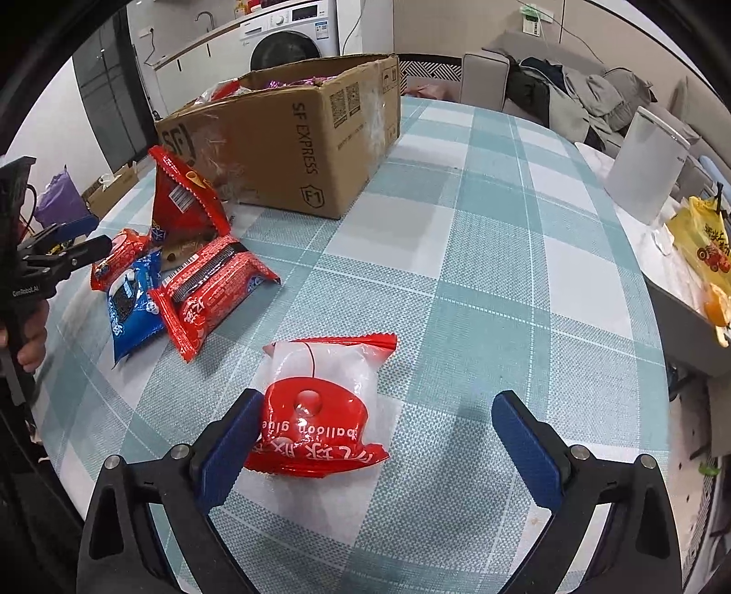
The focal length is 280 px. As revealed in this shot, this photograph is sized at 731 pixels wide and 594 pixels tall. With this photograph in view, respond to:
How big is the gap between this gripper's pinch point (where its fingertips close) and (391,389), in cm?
0.5

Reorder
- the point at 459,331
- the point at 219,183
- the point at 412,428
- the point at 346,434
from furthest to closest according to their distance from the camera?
the point at 219,183, the point at 459,331, the point at 412,428, the point at 346,434

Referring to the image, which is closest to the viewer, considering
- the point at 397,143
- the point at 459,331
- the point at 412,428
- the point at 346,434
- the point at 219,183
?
the point at 346,434

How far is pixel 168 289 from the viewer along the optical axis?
0.432 feet

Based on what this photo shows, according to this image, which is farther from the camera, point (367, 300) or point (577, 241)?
point (577, 241)

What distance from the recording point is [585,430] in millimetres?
112

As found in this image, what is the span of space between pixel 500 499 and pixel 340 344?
0.338ft

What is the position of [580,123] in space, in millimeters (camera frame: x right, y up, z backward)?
(807, 775, -696)

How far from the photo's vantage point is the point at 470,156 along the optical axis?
0.26 metres

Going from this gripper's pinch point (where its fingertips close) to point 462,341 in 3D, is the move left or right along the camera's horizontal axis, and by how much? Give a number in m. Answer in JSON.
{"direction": "right", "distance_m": 0.043}

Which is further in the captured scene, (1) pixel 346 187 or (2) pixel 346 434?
(1) pixel 346 187

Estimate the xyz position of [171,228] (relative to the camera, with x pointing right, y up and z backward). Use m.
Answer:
(-0.143, 0.061, -0.148)

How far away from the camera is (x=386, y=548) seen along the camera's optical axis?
0.296 feet

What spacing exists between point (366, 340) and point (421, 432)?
0.05 meters

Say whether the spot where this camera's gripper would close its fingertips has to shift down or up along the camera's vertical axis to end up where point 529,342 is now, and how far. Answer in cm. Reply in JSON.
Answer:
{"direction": "up", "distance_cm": 2.2}

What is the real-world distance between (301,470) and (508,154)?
354 mm

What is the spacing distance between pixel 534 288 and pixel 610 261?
0.10 metres

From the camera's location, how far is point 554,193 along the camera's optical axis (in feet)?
0.74

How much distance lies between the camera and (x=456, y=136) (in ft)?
0.94

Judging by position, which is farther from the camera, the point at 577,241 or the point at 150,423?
the point at 577,241

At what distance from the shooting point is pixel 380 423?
4.80 inches

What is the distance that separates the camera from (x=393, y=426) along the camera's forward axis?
12.1 cm

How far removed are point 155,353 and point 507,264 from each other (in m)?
0.24

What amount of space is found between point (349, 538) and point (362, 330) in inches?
4.11

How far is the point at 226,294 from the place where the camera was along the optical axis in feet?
0.46

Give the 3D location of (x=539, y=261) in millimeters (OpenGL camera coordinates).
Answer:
(115, 39, -174)

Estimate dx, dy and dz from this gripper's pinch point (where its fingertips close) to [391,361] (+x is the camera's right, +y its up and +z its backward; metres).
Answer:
(0.005, 0.014, -0.009)
